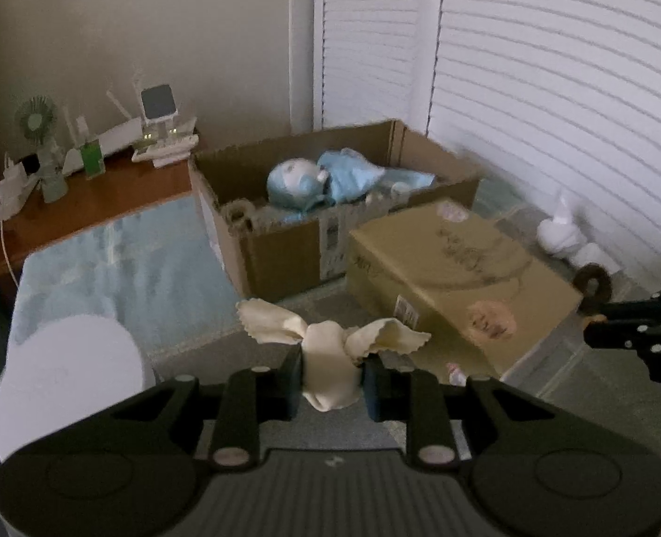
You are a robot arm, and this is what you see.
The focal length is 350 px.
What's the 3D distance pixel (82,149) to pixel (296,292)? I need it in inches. 22.6 in
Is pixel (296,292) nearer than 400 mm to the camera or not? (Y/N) Y
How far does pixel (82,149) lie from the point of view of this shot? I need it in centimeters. 51.5 cm
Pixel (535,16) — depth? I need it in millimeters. 272 mm
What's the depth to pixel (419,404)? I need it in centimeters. 8.1 cm
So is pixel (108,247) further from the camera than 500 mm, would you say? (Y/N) N
